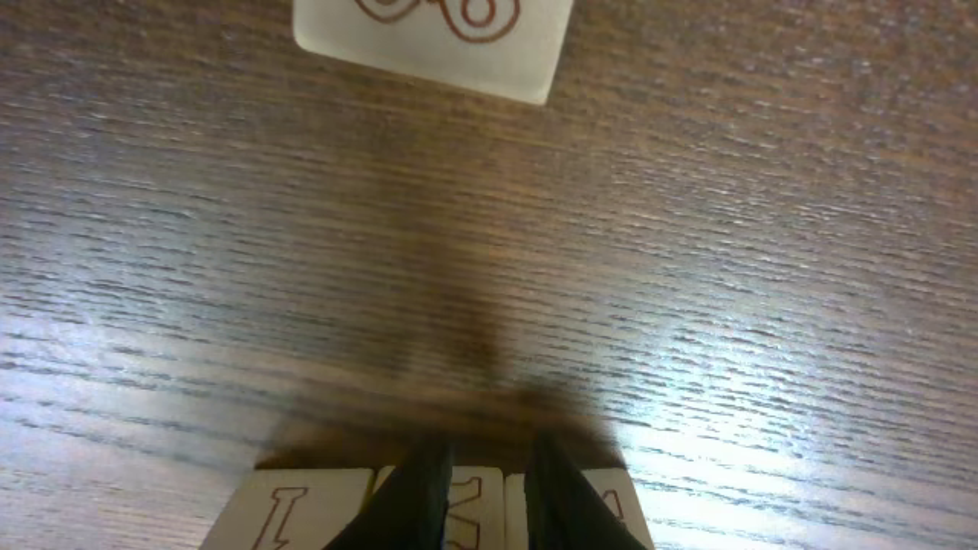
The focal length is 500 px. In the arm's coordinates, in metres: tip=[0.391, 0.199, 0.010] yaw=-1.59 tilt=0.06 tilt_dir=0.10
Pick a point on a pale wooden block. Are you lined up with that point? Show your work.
Pale wooden block: pixel (291, 509)
Going straight down, the gripper lands at: (484, 401)
Error right in the image ≈ -0.041 m
Error up in the image ≈ -0.018 m
Image right, in the arm's axes = (cos(yaw), sin(yaw)) = (cos(-1.59), sin(-1.59)) = (-0.019, -1.000)
Image up, in the arm's axes = (-sin(yaw), cos(yaw)) = (1.000, -0.019)
Move = error right * image right + error up * image up = -0.041 * (-0.019, -1.000) + (-0.018) * (1.000, -0.019) = (-0.017, 0.041) m
New position = tip + move = (0.391, 0.199) + (-0.017, 0.041) = (0.374, 0.240) m
Distance to move = sqrt((-0.017)^2 + 0.041^2) = 0.044 m
Lined up (within 0.02 m)? 0.044 >= 0.02, so no
